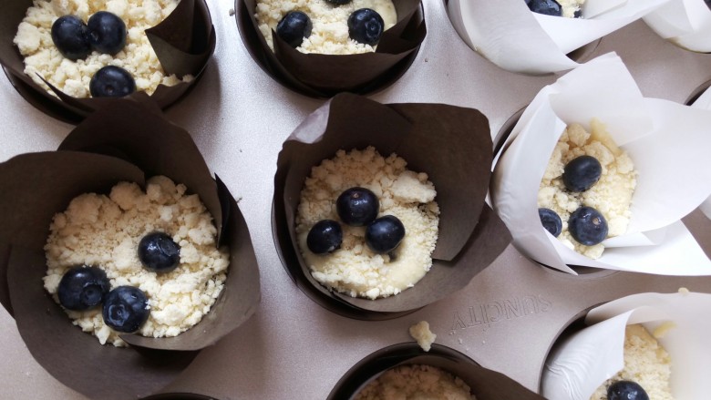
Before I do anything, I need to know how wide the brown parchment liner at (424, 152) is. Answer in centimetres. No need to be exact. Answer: 8
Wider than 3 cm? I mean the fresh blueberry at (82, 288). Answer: No
